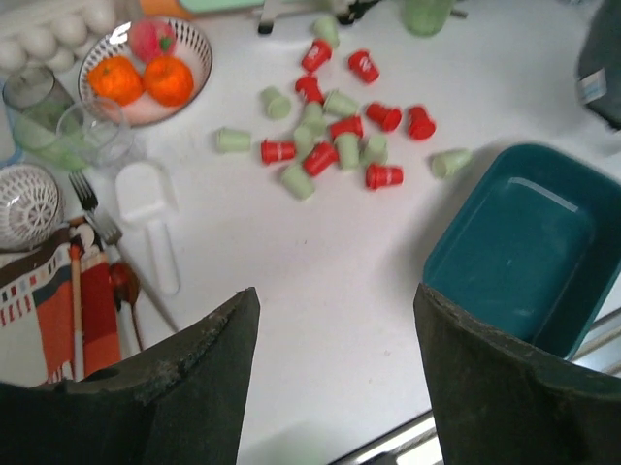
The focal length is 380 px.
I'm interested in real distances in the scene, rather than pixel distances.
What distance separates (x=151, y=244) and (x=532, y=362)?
0.493 metres

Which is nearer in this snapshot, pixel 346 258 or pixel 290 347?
pixel 290 347

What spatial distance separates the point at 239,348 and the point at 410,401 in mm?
365

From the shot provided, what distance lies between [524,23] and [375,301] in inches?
19.68

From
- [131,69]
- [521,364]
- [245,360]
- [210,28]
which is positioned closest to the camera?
[521,364]

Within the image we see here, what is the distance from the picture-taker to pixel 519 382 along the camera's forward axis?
0.237ft

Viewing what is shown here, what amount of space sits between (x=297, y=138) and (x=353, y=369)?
298 mm

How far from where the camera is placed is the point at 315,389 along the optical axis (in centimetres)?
43.4

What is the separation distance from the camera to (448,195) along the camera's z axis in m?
0.500

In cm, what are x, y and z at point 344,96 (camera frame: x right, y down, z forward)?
(4.8, -19.5, 53.6)

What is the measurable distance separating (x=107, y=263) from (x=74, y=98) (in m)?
0.291

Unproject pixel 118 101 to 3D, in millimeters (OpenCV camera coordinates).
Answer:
(-282, -195, 553)

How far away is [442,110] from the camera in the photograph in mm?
544

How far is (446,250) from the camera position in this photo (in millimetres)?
467

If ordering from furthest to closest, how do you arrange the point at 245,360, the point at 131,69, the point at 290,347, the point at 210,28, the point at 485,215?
1. the point at 210,28
2. the point at 131,69
3. the point at 485,215
4. the point at 290,347
5. the point at 245,360

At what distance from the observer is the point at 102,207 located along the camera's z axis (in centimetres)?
53.3

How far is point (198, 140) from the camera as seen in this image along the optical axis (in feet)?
1.834

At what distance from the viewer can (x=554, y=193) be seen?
1.569ft

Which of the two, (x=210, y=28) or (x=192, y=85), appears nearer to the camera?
(x=192, y=85)

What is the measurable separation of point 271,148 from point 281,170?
0.118 ft

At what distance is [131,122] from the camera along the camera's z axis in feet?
1.835

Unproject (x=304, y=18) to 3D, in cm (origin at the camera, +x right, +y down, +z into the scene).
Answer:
(-1.1, -35.4, 61.9)

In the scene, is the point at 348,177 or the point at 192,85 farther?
the point at 192,85
